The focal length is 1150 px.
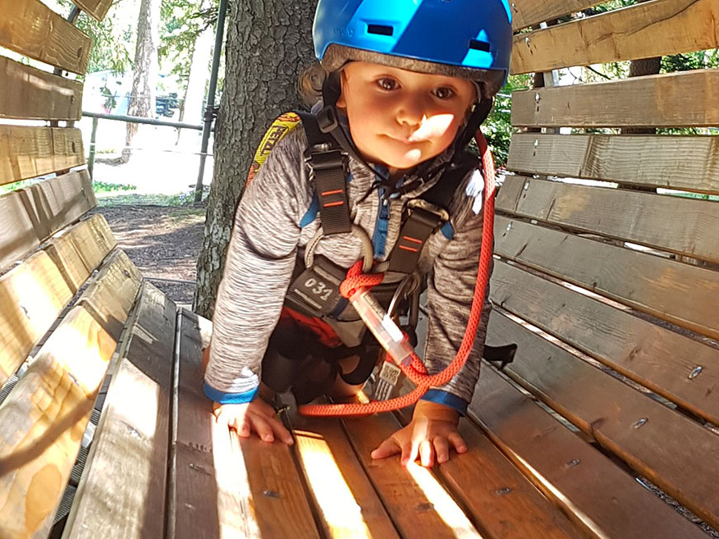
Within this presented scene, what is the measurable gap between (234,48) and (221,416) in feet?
11.4

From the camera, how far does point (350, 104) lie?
346 cm

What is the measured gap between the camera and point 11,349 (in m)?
2.80

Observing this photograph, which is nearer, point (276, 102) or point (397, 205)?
point (397, 205)

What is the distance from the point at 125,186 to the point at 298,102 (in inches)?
768

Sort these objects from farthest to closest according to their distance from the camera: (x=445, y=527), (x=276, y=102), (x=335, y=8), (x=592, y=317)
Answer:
(x=276, y=102)
(x=592, y=317)
(x=335, y=8)
(x=445, y=527)

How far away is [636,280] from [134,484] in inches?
73.9

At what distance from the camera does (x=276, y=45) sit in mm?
6414

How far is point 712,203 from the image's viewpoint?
350 centimetres

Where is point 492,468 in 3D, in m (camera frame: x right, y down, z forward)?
(0.39, 0.58, 3.42)

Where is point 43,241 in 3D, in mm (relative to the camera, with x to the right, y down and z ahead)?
(-1072, -100, 4043)

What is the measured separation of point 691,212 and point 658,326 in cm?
40

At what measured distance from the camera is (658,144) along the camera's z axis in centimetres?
403

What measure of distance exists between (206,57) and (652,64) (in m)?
44.8

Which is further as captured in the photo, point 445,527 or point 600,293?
point 600,293

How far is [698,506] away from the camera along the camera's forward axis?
2.66 m

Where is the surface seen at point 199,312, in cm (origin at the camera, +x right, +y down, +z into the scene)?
(-95, 25, 711)

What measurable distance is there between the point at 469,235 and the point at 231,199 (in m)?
3.31

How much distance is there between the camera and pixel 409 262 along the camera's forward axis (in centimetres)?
365

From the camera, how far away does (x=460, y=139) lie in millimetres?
3688

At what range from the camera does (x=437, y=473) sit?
11.2 ft

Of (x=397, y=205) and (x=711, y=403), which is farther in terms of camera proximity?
(x=397, y=205)

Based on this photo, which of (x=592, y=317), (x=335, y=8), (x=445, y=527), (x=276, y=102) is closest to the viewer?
(x=445, y=527)
